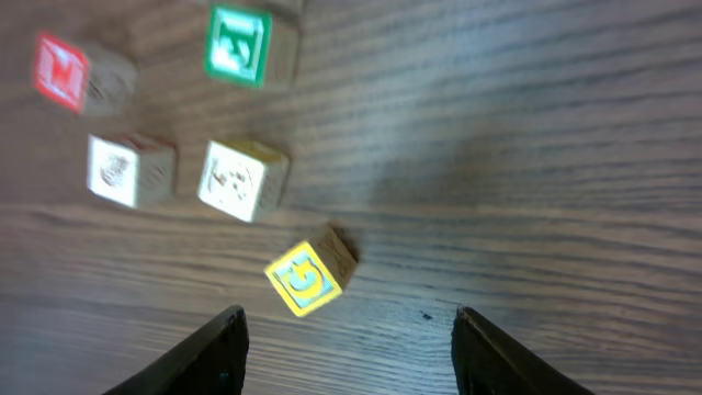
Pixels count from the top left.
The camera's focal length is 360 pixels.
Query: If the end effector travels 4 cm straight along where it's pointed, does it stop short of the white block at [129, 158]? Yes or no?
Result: Yes
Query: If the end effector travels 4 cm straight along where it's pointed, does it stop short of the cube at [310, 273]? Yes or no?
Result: Yes
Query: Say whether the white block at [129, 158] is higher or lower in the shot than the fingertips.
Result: The white block at [129, 158] is higher in the shot.
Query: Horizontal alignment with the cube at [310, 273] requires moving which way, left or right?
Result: Left for the cube at [310, 273].
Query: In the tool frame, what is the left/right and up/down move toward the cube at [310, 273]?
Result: You'd move 1.7 cm left and 3.1 cm down.
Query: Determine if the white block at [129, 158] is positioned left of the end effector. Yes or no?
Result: Yes
